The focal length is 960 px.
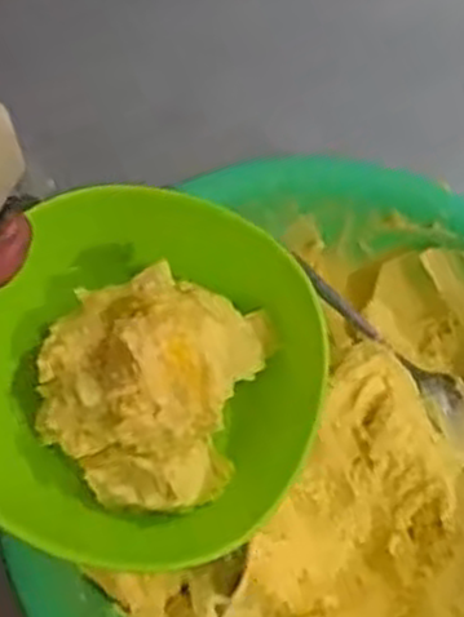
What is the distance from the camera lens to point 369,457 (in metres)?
0.523

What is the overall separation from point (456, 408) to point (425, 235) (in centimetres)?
10.0

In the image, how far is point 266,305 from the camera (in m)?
0.444

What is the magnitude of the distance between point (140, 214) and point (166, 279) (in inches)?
1.49

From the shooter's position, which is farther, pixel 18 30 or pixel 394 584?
pixel 18 30

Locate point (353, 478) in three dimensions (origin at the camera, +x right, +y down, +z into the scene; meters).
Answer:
(0.068, 0.095, 0.534)

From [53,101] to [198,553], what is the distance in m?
0.431

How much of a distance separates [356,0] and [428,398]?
330 mm

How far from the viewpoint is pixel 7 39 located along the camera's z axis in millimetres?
715

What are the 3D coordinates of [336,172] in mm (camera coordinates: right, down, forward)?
(58, -76, 527)

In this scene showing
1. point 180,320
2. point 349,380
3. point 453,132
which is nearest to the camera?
point 180,320

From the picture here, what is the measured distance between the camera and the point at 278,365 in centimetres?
44.4

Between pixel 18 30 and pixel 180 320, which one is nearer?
pixel 180 320

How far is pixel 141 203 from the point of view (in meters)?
0.437

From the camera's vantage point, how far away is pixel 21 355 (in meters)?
0.457

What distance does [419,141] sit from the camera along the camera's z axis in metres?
0.684

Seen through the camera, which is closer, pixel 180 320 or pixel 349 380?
pixel 180 320

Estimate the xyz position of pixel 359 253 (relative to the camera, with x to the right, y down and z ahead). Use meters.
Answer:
(0.077, -0.033, 0.571)

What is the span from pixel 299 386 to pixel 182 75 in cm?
36.0

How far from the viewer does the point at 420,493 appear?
0.523 meters

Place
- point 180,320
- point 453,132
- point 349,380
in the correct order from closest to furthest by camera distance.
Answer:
point 180,320 < point 349,380 < point 453,132

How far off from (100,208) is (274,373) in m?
0.110

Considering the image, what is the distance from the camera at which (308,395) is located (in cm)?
42.5
